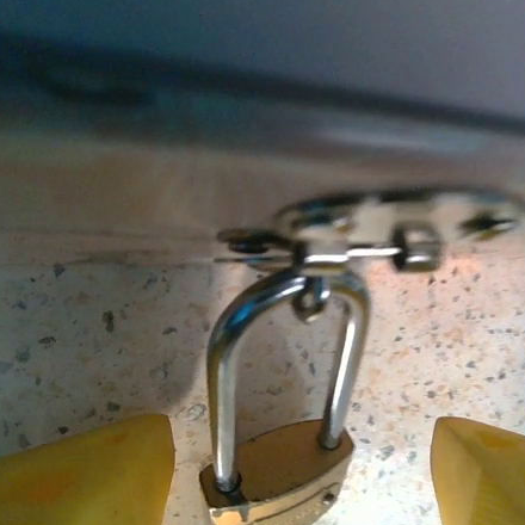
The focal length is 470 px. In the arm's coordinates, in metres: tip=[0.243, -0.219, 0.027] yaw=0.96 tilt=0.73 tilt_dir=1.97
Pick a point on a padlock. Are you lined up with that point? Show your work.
Padlock: at (277, 487)
Spot straight below the gripper: (277, 430)
Gap right in the picture ~ -0.004 m
Gap up in the picture ~ -0.009 m
Picture right, in the arm's axes = (cos(yaw), sin(yaw)) = (cos(0.96), sin(0.96)) = (0.574, 0.819)
Picture up, in the arm's axes = (-sin(yaw), cos(yaw)) = (-0.819, 0.574)
Move = gap right * picture right + gap up * picture up = -0.004 * (0.574, 0.819) + (-0.009) * (-0.819, 0.574) = (0.005, -0.008) m
Goal = tip + move = (0.243, -0.219) + (0.005, -0.008) = (0.248, -0.227) m
Distance to move = sqrt(0.005**2 + (-0.008)**2) = 0.009 m
Lined up (within 0.02 m)? 0.009 < 0.02, so yes
